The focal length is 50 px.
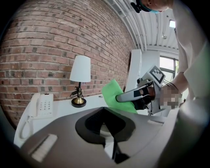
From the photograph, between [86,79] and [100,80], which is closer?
[86,79]

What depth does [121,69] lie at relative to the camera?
1.099 metres

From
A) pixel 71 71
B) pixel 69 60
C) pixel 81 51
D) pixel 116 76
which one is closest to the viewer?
pixel 71 71

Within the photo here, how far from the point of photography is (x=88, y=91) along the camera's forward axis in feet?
1.893

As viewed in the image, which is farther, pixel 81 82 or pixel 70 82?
pixel 81 82

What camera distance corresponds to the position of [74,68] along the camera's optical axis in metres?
0.288

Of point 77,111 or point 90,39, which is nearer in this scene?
point 77,111

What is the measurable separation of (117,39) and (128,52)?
25.71 inches

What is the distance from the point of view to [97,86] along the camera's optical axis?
67.0 centimetres

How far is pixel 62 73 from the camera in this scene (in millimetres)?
337

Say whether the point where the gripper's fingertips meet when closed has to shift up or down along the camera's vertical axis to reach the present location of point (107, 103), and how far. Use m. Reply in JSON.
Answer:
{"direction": "down", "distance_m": 0.020}

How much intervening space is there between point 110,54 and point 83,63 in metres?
0.577

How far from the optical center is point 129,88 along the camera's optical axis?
133.9 centimetres

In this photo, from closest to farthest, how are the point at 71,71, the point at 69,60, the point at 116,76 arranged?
1. the point at 71,71
2. the point at 69,60
3. the point at 116,76

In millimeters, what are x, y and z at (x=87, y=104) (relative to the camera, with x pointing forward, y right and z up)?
(422, -154, -192)

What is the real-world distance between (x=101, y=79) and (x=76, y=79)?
428 millimetres

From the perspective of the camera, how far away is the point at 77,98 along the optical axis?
37.5cm

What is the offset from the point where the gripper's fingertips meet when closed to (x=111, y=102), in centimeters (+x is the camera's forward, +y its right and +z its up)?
(5.7, 1.7, -1.5)

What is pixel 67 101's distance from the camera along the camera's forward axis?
1.256 ft

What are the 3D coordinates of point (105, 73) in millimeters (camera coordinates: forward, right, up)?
(720, 19, 152)

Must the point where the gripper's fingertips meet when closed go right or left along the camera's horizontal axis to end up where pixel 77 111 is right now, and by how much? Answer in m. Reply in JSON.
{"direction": "left", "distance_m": 0.199}

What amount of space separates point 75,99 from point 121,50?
3.909 feet

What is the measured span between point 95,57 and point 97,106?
1.703 feet

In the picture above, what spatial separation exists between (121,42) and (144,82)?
1.155 meters

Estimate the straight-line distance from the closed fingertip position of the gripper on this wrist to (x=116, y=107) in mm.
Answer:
67

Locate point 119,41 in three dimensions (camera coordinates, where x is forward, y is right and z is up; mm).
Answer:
(788, 300, 840)

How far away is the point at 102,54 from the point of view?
1.950ft
